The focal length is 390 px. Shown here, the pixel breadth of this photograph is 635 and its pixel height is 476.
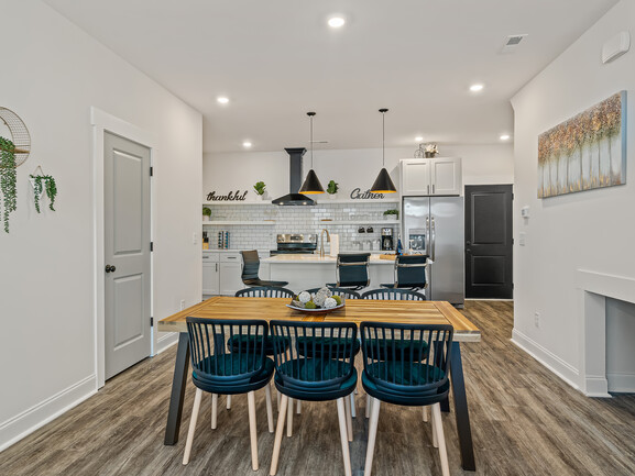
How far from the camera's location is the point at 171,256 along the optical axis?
14.2ft

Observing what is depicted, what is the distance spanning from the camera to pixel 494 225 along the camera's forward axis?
697cm

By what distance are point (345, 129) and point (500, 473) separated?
16.0 feet

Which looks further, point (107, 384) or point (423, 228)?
point (423, 228)

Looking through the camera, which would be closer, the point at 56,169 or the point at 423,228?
the point at 56,169

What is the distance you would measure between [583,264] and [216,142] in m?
5.70

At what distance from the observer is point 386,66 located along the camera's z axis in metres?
3.67

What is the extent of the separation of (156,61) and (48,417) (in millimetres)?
2968

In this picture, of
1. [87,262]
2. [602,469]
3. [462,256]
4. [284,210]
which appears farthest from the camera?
[284,210]

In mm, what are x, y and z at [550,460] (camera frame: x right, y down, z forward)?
(1288, 1227, 2165)

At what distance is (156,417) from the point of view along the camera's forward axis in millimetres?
2669

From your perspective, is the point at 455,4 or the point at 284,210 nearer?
the point at 455,4

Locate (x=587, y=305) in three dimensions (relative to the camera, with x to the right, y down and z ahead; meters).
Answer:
(2.09, 0.52, 3.04)

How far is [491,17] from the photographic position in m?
2.85

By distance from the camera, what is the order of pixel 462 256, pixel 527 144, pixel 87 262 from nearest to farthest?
pixel 87 262 < pixel 527 144 < pixel 462 256

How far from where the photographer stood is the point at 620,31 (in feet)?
8.79

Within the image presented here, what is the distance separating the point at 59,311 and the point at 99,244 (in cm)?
61

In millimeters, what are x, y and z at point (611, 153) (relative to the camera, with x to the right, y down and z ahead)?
(2043, -589, 2731)

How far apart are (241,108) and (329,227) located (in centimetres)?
320

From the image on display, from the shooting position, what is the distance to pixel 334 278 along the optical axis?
200 inches

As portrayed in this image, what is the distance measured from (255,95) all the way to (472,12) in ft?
7.96

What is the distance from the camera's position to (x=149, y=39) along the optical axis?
311 cm

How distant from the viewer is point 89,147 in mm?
3045
